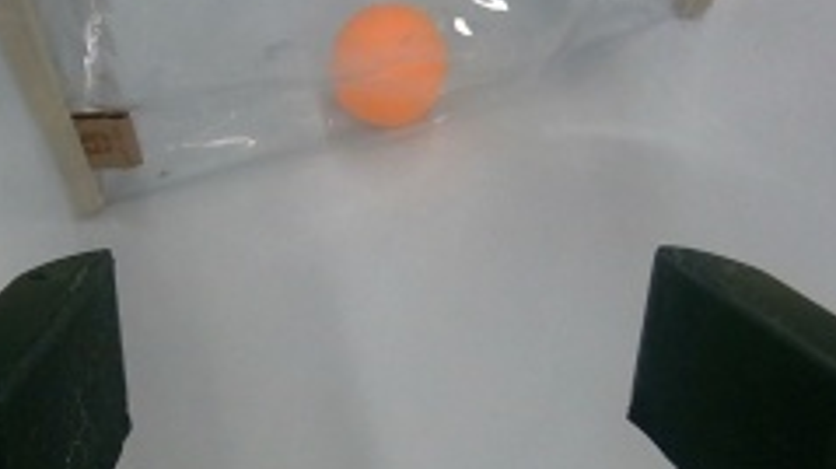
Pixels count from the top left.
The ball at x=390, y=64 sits 29 cm from the camera.
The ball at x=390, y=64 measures 4 cm across.
